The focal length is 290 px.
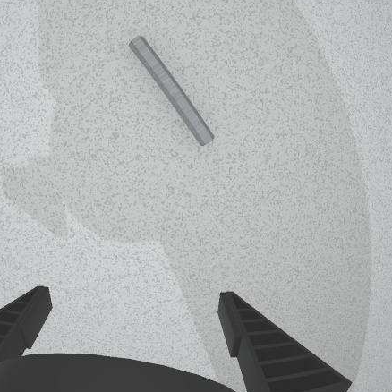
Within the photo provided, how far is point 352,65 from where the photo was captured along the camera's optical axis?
135 mm

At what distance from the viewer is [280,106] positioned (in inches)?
5.32

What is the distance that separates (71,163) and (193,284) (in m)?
0.091

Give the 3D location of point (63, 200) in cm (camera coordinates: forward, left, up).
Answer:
(13.0, 6.5, -0.2)

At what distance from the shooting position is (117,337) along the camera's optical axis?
6.15 inches

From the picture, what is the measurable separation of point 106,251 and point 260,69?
120 millimetres

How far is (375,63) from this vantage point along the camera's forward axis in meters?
0.137

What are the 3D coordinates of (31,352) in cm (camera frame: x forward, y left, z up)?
(15.2, 11.0, -10.7)

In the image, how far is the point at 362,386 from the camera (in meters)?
0.223

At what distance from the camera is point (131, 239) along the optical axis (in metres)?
0.141

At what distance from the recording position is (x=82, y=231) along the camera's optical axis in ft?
0.446

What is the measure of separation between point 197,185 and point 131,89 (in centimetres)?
5.5

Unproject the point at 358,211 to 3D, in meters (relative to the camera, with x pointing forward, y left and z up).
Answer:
(0.159, -0.102, -0.009)

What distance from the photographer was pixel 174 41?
4.71 inches

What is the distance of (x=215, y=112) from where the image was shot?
0.131 m

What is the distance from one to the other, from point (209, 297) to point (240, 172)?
7.3cm
